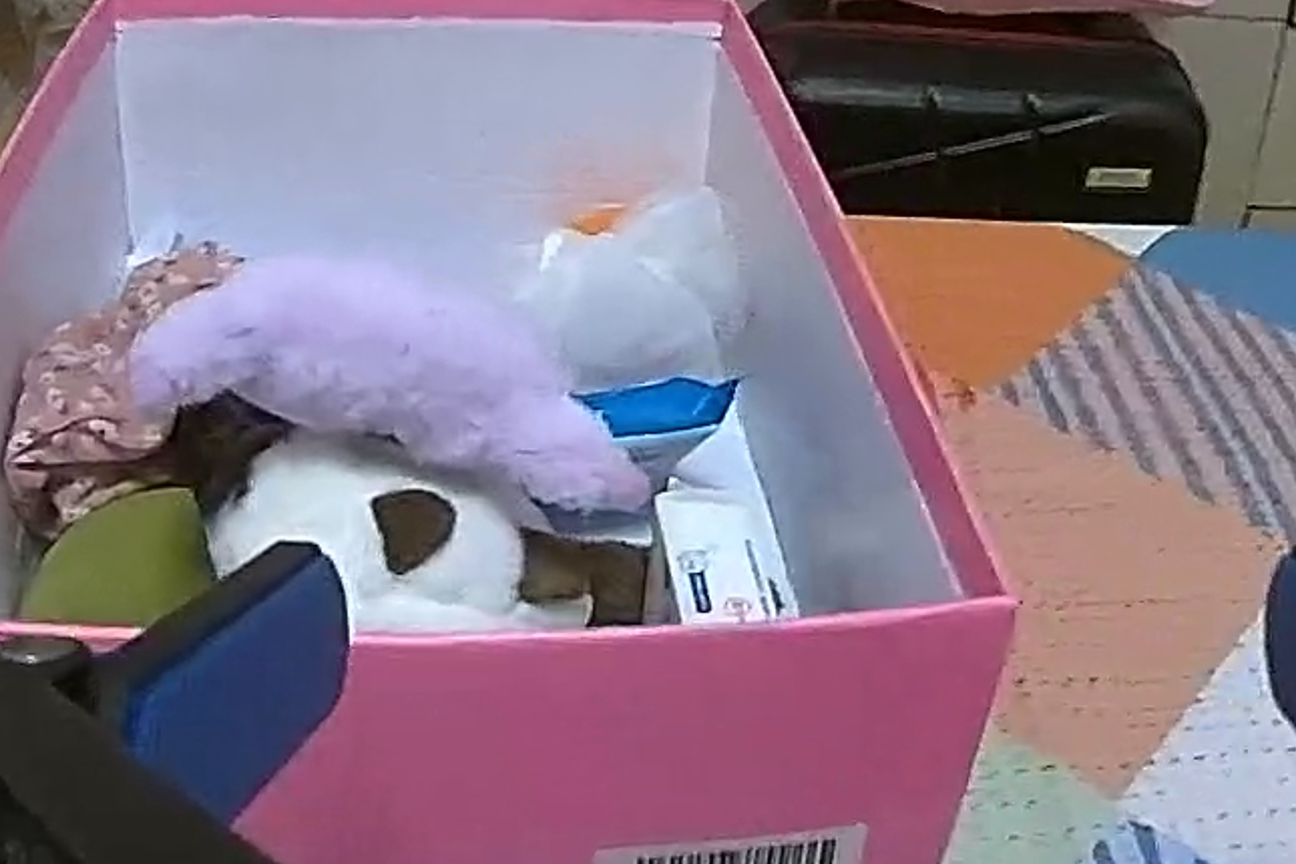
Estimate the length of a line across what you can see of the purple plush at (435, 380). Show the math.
Real size ≈ 8.9 cm
Edges: (164, 315), (602, 420)
Size in pixels = sqrt((602 - 164)^2 + (420 - 315)^2) = 450 px
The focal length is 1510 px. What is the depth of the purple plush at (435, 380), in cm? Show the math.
Distance = focal length * real size / size in pixels = 1510 * 8.9 / 450 = 29.9 cm
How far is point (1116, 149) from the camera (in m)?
1.063
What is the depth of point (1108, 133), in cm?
105.8
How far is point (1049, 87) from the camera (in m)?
1.066
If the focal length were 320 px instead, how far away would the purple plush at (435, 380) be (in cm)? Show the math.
Distance = focal length * real size / size in pixels = 320 * 8.9 / 450 = 6.3 cm
